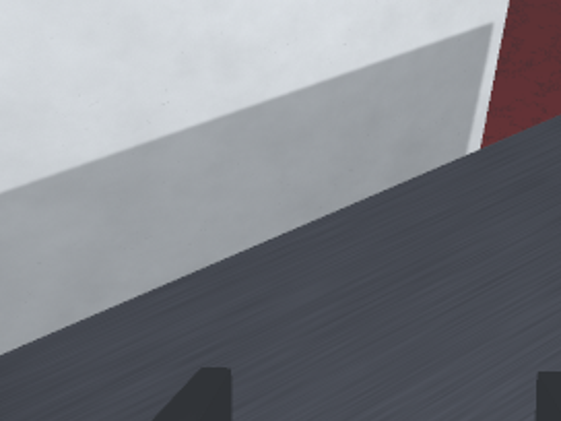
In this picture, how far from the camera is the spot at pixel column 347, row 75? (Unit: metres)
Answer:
about 0.56 metres
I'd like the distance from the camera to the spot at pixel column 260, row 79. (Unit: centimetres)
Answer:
about 52 centimetres
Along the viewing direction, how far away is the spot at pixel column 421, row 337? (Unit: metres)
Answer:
about 0.27 metres
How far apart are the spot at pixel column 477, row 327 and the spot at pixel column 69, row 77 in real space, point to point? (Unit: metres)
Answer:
about 0.32 metres
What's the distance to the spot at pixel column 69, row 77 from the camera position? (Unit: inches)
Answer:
about 18 inches
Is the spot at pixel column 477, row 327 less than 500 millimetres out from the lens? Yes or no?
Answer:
yes
